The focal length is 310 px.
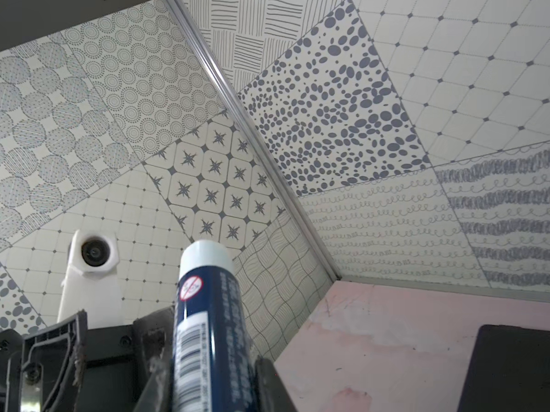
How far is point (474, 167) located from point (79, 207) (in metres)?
0.769

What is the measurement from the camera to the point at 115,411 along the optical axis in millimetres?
167

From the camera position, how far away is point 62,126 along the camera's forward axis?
59.6 cm

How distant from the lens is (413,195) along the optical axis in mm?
729

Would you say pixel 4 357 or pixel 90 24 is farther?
pixel 90 24

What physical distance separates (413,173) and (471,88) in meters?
0.180

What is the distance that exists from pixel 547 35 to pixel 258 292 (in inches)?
27.84

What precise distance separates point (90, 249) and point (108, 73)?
63.0 centimetres

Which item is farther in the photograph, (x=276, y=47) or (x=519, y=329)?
(x=276, y=47)

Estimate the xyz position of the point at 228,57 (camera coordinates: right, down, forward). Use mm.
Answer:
(-133, -375, 824)

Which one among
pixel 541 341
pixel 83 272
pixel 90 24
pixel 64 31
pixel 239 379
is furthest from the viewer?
pixel 90 24

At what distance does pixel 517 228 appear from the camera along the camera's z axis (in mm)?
643

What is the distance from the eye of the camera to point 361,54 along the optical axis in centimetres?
62.6

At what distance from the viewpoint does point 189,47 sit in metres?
0.829

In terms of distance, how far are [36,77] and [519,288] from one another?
1.058m

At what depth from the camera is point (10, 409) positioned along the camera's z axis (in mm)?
142

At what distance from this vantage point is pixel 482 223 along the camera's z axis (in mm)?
674

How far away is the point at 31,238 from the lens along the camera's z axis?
1.767 ft

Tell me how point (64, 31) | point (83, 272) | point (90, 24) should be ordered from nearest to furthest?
point (83, 272)
point (64, 31)
point (90, 24)

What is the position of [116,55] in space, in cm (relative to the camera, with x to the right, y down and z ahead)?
(-39.1, -34.8, 69.0)

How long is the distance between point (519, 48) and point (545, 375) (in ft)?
1.324

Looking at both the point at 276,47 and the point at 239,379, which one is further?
the point at 276,47

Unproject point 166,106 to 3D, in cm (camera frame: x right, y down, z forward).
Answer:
(-28.7, -24.5, 76.3)
